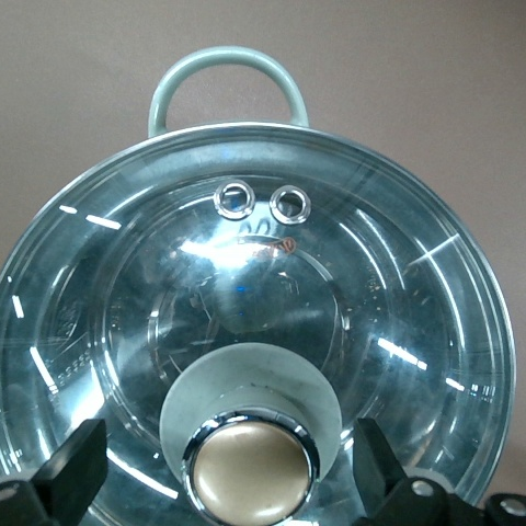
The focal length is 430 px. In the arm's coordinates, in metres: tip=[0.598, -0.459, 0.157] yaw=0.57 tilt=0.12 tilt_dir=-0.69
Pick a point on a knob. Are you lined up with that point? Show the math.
Knob: pixel (247, 471)
Where the gripper would land: (230, 428)
Gap right in the image ≈ 0.006 m
Gap up in the image ≈ 0.003 m
Image right, in the arm's axes = (cos(yaw), sin(yaw)) = (cos(0.57), sin(0.57)) = (0.842, 0.540)
Image up, in the arm's axes = (-sin(yaw), cos(yaw)) = (-0.540, 0.842)
Move = gap right × image right + gap up × image up = 0.006 × (0.842, 0.540) + 0.003 × (-0.540, 0.842) = (0.003, 0.006) m
Target = tip + move = (0.598, -0.459) + (0.003, 0.006) = (0.601, -0.453) m
Distance to move = √(0.003² + 0.006²) = 0.007 m
Lined up (within 0.02 m)? 0.007 < 0.02, so yes
